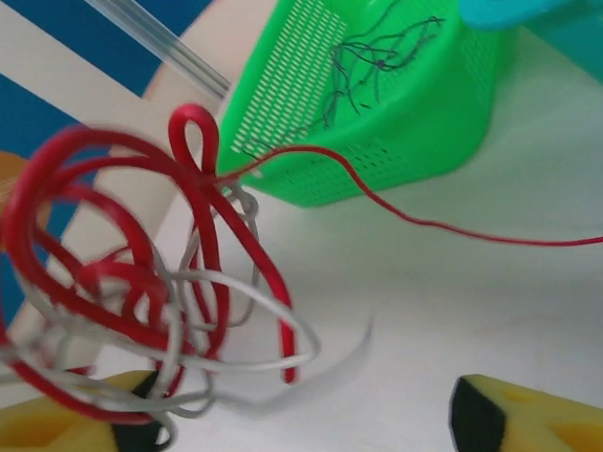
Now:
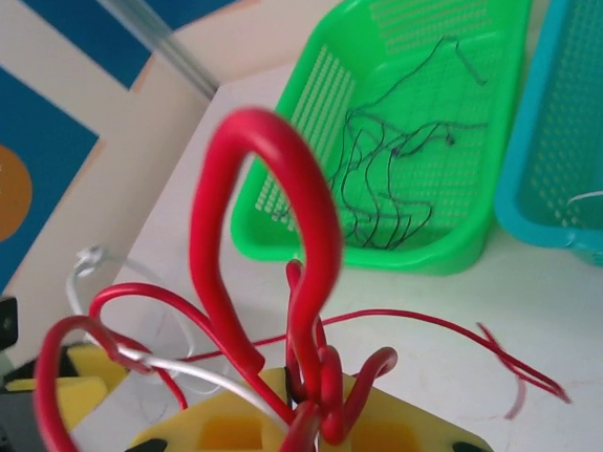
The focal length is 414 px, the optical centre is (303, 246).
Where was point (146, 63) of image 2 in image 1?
[156, 71]
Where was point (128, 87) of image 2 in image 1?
[140, 95]
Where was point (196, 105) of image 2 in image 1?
[212, 109]
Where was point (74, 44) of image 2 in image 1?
[86, 59]
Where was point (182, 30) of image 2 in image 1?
[186, 34]
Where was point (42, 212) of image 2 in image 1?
[62, 219]
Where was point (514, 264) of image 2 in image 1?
[529, 135]
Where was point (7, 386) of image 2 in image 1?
out of view
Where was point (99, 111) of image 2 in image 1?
[113, 119]
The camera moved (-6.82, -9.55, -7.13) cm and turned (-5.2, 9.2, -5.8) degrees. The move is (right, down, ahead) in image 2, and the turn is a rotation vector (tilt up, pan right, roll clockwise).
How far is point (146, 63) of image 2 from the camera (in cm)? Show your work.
Same point in image 1: (156, 71)
Lens distortion: small
Without the rotation = (156, 71) rotated by (5.2, -9.2, 5.8) degrees = (90, -10)
Shift in y = -10 − 63 = -73 px
Pixels from centre = -10 − 246 = -256 px
Depth = (focal length × move down − pixels from centre × move ahead) / shift = (414 × (-9.55) − (-256) × (-7.13)) / (-73) = (-3953.7 − 1825.28) / (-73) = -5778.98 / (-73) = 79.2 cm
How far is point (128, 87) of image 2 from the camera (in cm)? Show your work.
Same point in image 1: (140, 95)
Lens distortion: small
Without the rotation = (140, 95) rotated by (5.2, -9.2, 5.8) degrees = (69, 15)
Shift in y = 15 − 87 = -72 px
Pixels from centre = 15 − 246 = -231 px
Depth = (focal length × move down − pixels from centre × move ahead) / shift = (414 × (-9.55) − (-231) × (-7.13)) / (-72) = (-3953.7 − 1647.03) / (-72) = -5600.73 / (-72) = 77.8 cm
